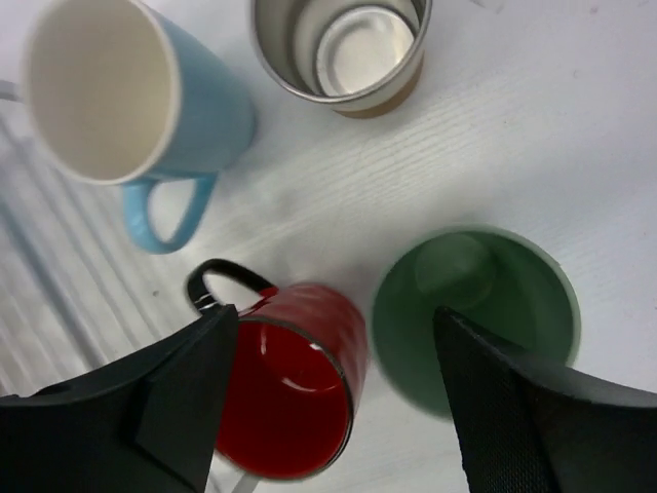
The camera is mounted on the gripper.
When shrinking the frame from the right edge only, which survives the crop longest, the light blue mug near (133, 98) or the steel cup near (344, 51)? the light blue mug
If the camera photo were rotated 360 degrees, which side of the light blue mug near (133, 98) would the red mug near (287, 390) appear on: right or left? right
Measuring distance in pixels from the image's bottom edge, which of the red mug near (287, 390) or the steel cup near (344, 51) is farther? the steel cup
